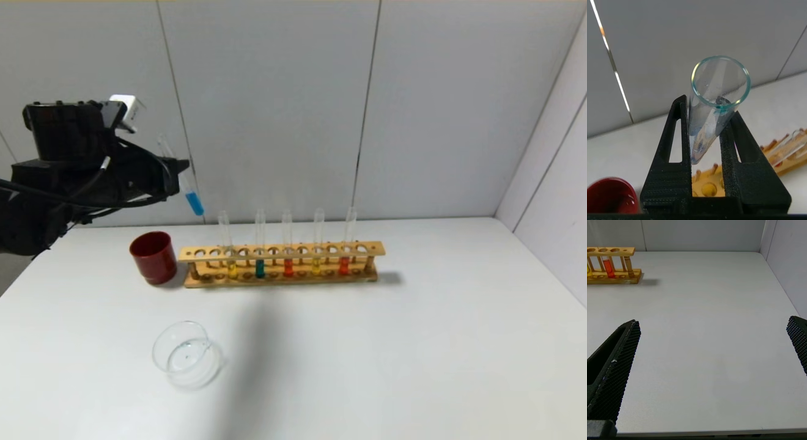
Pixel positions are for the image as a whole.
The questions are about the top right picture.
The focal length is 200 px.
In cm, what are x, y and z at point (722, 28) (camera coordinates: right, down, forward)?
(4.4, -14.2, 34.2)

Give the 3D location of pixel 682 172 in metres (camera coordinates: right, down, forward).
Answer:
(-0.006, 0.025, 0.079)

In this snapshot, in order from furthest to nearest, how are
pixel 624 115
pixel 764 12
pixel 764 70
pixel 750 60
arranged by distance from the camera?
1. pixel 764 70
2. pixel 750 60
3. pixel 624 115
4. pixel 764 12

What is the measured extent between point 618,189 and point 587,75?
0.612 ft

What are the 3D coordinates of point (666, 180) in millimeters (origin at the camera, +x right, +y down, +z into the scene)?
(-12, 27, 75)

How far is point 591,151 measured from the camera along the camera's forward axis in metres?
0.39

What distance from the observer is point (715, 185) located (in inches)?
11.35

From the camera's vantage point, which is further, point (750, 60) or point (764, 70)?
point (764, 70)

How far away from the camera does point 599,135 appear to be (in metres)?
0.41

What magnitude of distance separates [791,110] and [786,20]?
0.689 feet

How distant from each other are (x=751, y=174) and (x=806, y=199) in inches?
14.78

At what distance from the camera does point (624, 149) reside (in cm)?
40.1

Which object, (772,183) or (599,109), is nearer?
(772,183)

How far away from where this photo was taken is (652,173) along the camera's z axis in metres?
0.08

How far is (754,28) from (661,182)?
0.37 metres

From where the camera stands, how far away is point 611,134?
41.9 centimetres

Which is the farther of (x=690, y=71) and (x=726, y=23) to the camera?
(x=690, y=71)

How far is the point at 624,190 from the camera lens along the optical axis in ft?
1.00

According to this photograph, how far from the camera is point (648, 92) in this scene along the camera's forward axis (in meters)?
0.39

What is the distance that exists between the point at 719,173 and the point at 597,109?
250 mm

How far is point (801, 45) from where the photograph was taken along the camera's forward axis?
0.48 meters

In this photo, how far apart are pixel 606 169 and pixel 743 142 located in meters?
0.36

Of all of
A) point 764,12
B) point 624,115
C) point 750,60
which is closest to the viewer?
point 764,12
